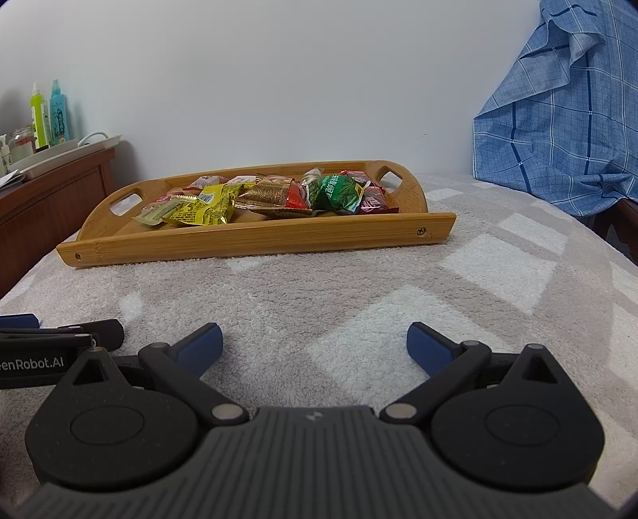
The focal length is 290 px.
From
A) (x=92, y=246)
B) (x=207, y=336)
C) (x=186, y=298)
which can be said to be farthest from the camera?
(x=92, y=246)

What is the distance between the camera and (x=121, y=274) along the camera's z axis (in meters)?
0.220

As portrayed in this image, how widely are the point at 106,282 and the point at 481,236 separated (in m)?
0.345

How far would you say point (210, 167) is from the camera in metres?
0.615

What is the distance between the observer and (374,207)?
25.8 cm

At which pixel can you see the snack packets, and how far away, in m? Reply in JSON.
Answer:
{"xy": [271, 198], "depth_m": 0.248}

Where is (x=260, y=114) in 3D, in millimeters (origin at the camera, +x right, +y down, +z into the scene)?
(-115, -288, 562)

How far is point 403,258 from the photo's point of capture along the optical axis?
225mm

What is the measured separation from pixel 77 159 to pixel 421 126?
701 millimetres

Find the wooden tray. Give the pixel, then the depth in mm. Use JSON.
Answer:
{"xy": [259, 240], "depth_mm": 228}

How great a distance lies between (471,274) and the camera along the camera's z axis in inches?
7.89

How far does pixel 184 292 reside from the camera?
196 mm

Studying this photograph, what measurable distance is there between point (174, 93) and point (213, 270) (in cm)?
53.0

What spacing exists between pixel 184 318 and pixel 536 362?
183mm

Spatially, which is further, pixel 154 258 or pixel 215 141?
pixel 215 141

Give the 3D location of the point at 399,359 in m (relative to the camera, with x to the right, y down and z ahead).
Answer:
(0.042, 0.053, 0.141)

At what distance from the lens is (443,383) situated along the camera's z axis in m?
0.066

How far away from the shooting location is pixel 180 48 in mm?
479

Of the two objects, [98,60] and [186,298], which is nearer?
[186,298]
